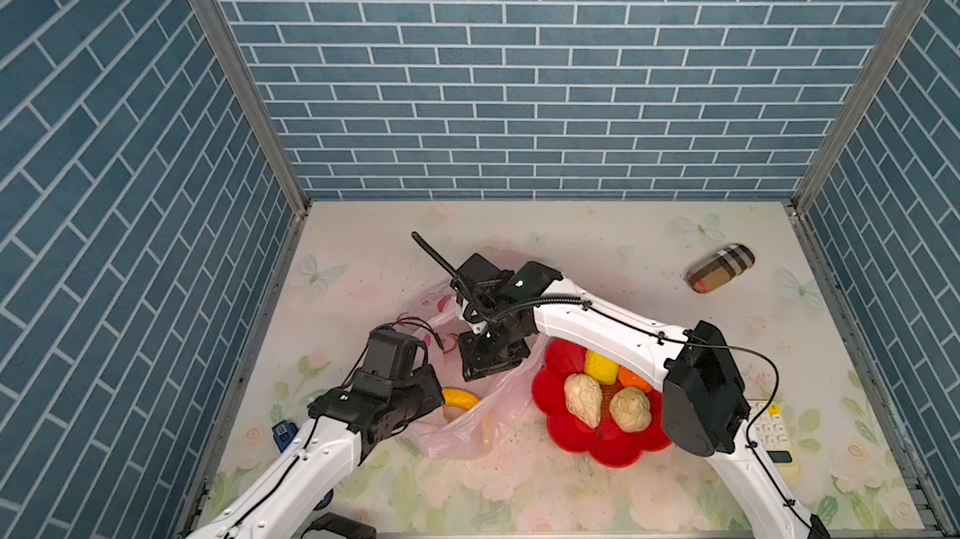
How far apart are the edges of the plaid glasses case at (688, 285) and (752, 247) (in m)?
0.172
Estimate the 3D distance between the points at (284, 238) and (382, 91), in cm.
43.0
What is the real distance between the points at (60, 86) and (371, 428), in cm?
55.0
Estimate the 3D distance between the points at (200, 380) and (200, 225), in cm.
26.4
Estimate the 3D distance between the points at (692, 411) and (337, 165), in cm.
95.9
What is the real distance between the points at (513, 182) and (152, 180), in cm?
69.0
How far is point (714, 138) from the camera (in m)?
1.135
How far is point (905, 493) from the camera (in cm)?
83.5
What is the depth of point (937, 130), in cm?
86.5
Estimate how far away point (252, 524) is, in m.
0.453
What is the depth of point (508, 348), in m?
0.761
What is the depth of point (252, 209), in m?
1.086
